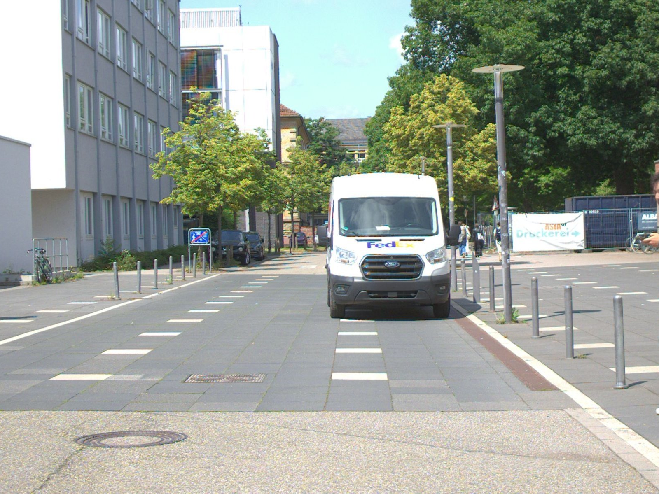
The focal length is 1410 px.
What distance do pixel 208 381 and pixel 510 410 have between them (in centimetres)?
349

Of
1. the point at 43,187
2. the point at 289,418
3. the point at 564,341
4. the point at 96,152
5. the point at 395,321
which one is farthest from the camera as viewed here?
the point at 96,152

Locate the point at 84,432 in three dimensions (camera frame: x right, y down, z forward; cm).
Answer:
(-180, 135, 1034)

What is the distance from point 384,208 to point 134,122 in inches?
1658

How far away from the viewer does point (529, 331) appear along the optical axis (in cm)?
1957

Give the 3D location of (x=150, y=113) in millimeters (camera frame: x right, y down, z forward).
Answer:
(-8900, -6601, 70304)

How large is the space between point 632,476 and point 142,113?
60167 mm

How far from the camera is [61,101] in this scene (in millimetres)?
51638

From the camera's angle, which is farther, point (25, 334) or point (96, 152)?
point (96, 152)

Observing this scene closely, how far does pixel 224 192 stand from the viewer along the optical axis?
51.1 meters

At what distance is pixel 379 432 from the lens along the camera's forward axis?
33.8 feet

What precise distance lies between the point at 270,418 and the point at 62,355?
6.12m

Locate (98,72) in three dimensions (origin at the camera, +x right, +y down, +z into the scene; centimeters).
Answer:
(-921, -692, 5614)

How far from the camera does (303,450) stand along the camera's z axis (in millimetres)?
9543

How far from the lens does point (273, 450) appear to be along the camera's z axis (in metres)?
9.46

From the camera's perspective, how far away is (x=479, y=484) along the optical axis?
27.1ft

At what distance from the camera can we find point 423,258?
22475 mm

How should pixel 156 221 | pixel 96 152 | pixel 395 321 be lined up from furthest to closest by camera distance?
pixel 156 221
pixel 96 152
pixel 395 321

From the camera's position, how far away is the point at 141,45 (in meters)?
67.3

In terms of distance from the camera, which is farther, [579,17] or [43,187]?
[579,17]

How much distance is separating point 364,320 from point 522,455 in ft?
43.6

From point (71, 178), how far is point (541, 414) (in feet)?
138

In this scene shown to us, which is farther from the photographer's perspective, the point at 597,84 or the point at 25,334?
the point at 597,84
